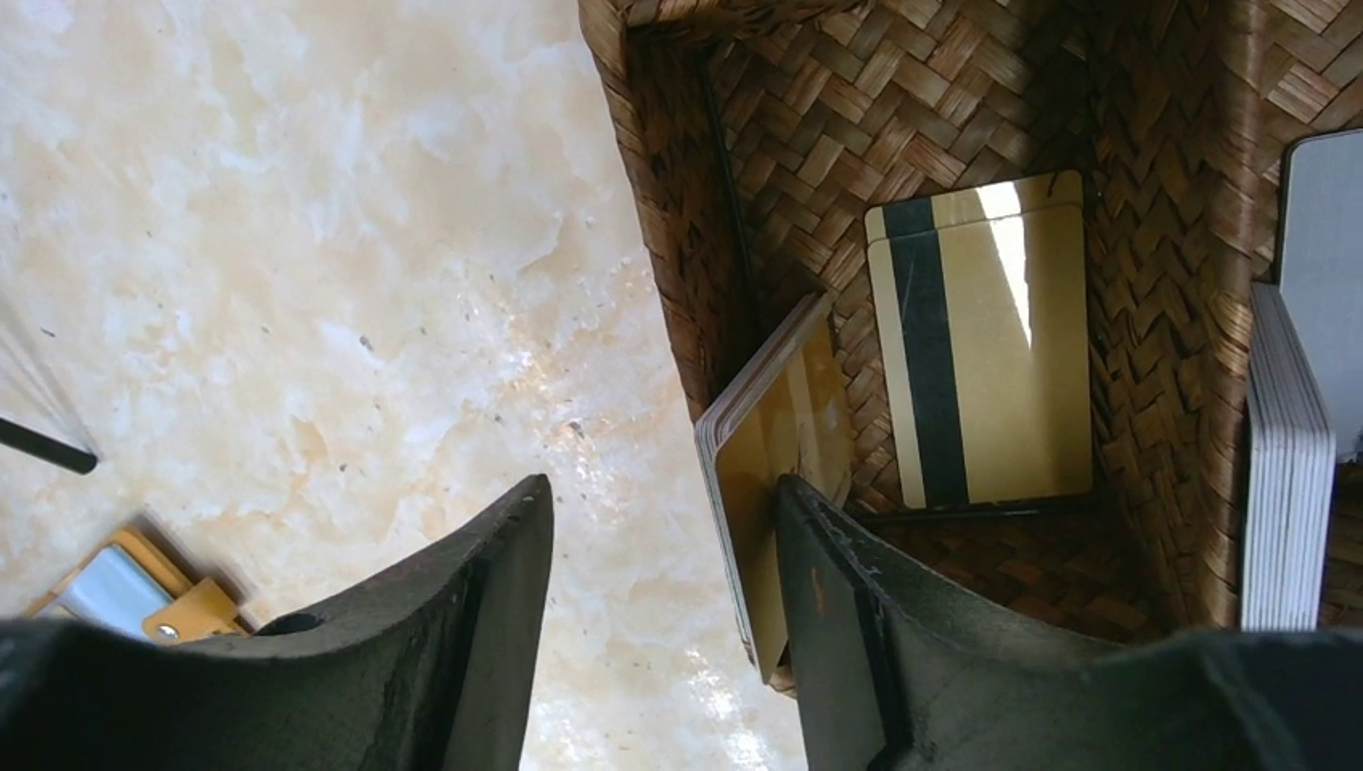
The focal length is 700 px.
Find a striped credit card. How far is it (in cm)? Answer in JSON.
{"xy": [978, 249], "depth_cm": 18.6}
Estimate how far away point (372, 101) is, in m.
0.216
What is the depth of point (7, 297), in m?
0.290
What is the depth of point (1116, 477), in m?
0.187
